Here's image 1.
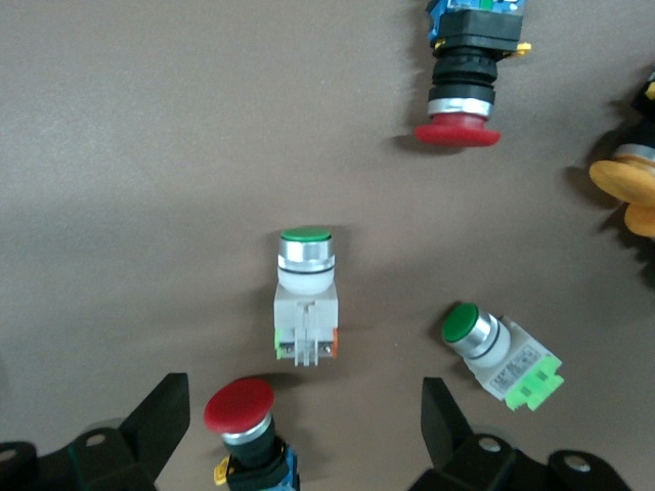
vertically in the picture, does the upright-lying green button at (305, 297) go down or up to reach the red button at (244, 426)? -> down
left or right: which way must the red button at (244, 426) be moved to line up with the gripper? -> right
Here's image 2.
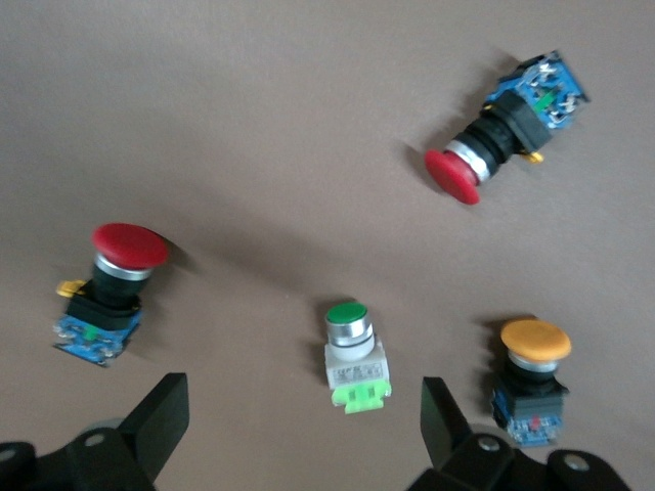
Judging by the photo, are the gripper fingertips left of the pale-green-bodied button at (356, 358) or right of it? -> left
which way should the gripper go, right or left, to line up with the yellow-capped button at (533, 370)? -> right
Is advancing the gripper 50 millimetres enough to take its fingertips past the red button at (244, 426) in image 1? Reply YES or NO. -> YES
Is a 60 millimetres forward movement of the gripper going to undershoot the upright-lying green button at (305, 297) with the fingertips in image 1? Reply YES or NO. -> NO
